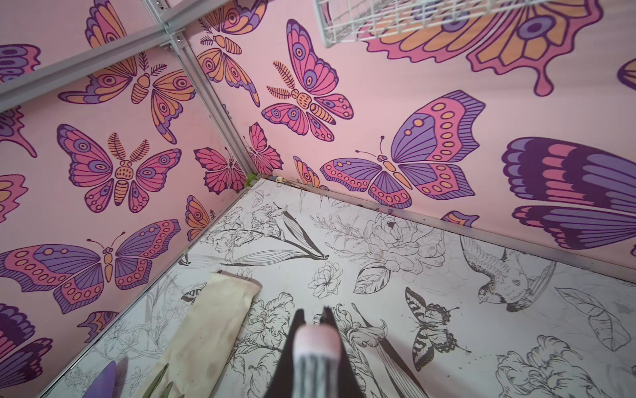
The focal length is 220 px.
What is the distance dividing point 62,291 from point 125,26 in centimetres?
52.0

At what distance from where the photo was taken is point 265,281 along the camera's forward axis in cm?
42.5

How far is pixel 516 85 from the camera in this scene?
0.25 m

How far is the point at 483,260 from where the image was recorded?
33.4 centimetres

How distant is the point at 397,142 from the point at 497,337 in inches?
10.93

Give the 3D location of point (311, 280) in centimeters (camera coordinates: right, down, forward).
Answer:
(-0.1, 14.2, 39.8)

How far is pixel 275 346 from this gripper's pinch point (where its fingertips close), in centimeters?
30.1

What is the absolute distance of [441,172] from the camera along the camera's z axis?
364mm

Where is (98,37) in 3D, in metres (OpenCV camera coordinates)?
(-0.410, -0.280, 0.427)

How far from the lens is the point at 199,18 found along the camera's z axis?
0.41m

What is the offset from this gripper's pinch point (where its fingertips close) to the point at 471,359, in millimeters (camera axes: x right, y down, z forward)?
(188, 130, 169)

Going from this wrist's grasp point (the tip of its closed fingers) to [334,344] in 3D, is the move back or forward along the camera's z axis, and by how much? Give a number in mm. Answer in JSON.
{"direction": "back", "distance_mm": 22}

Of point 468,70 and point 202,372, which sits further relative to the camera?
point 202,372

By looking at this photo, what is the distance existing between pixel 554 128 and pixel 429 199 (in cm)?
18.7

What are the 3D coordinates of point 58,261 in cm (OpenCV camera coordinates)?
(-50.4, 12.4, 44.4)

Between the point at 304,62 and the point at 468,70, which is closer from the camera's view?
the point at 468,70

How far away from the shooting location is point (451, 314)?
0.30 metres

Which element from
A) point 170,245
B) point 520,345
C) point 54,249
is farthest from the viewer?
point 170,245

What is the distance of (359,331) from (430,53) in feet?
1.17

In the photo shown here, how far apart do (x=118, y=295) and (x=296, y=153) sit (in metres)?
0.53

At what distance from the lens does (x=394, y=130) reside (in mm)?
366

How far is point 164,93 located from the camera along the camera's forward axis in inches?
20.75

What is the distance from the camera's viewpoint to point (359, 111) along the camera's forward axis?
38.3cm

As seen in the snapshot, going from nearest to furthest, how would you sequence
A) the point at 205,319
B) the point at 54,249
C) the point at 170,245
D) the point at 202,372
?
the point at 202,372 → the point at 205,319 → the point at 54,249 → the point at 170,245

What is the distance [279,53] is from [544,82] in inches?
14.50

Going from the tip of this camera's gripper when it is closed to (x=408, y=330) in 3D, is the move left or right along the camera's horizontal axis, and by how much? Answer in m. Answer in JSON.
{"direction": "right", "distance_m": 0.130}

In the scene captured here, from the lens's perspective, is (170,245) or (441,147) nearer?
(441,147)
